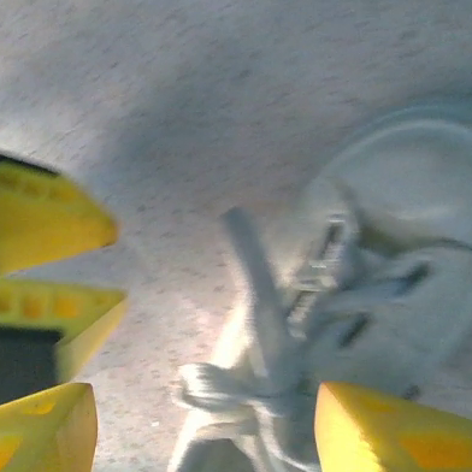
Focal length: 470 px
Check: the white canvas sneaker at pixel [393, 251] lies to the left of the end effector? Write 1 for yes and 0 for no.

0

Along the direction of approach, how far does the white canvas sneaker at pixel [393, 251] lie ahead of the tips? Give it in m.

0.096

